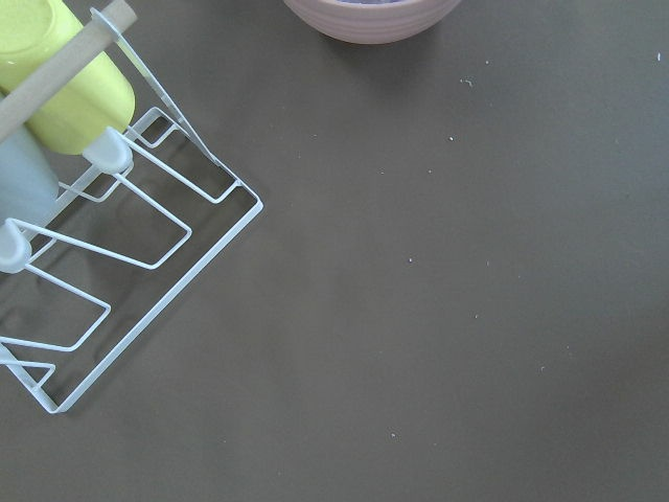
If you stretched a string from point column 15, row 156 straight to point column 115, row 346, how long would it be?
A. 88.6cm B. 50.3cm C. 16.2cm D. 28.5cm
C
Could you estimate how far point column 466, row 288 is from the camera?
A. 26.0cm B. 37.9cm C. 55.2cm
B
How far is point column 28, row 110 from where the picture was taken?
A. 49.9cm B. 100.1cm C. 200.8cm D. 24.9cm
D
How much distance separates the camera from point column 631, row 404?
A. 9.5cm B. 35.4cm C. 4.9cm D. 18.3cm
B
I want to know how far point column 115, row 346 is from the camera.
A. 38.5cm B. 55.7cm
A
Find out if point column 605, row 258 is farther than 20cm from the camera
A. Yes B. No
A
